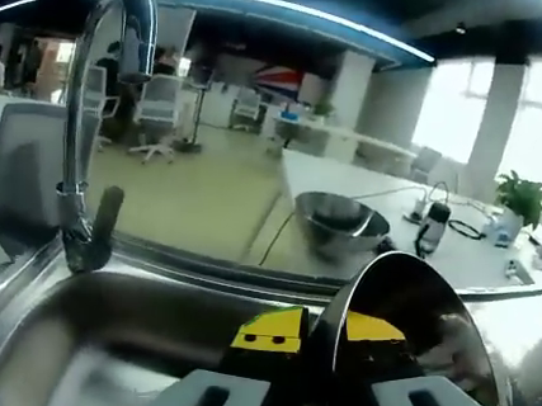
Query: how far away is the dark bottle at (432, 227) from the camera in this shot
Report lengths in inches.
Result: That's 24.1 in.
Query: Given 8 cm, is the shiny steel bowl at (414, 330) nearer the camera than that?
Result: No
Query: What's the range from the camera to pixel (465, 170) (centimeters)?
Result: Estimated at 320.1 cm.
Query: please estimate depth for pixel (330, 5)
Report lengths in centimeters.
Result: Around 306.8 cm.
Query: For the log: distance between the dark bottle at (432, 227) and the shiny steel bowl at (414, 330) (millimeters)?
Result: Estimated: 554 mm.
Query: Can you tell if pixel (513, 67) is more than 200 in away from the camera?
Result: No
